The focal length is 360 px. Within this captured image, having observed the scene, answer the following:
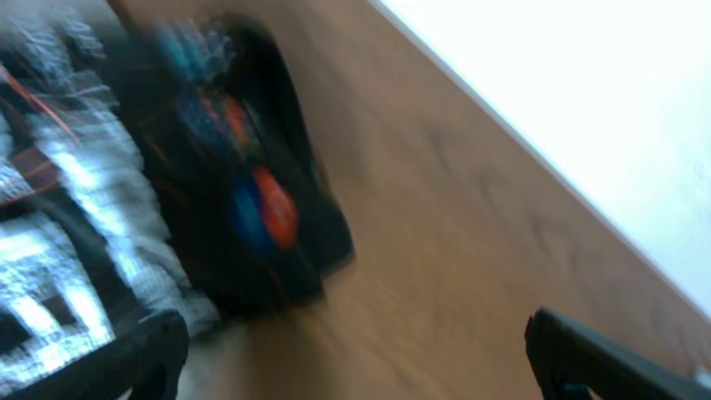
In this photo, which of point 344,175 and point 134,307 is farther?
point 344,175

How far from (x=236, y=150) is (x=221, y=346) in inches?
6.32

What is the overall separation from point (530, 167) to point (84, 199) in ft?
1.671

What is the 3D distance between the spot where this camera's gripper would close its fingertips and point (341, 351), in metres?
0.249

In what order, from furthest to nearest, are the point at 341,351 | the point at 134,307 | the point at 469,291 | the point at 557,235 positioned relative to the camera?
1. the point at 557,235
2. the point at 469,291
3. the point at 341,351
4. the point at 134,307

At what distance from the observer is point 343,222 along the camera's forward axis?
0.849 ft

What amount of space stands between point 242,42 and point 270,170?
9.0cm

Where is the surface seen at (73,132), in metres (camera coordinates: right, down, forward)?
(-0.131, -0.031, 0.164)

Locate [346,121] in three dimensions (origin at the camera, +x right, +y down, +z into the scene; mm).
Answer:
(-13, -80, 368)

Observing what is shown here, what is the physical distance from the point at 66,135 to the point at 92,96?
2.4 cm

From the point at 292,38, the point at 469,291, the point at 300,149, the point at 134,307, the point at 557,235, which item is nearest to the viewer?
the point at 134,307

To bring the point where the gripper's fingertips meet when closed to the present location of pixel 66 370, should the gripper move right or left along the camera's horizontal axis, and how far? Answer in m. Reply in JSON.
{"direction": "left", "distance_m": 0.050}

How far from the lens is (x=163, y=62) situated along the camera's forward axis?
0.652 feet

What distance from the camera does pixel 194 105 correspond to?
0.663 feet

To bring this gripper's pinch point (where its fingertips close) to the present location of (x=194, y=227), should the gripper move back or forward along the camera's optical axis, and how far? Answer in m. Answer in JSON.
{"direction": "forward", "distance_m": 0.088}

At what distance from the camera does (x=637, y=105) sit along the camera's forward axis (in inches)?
15.27

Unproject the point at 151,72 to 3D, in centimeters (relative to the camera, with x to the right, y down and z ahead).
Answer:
(-11.2, -6.9, 19.3)

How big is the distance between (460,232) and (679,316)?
1.835ft

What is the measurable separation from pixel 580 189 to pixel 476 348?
298mm

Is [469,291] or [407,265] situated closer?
[407,265]

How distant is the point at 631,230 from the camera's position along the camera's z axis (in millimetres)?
557

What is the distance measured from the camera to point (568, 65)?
0.384m

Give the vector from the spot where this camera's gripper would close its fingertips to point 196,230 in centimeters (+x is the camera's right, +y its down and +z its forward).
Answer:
(-8.2, -1.8, 8.8)

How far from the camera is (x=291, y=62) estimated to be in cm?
34.7

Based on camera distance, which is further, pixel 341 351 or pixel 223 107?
pixel 341 351

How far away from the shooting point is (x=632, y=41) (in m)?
0.340

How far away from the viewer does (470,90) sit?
46.9 centimetres
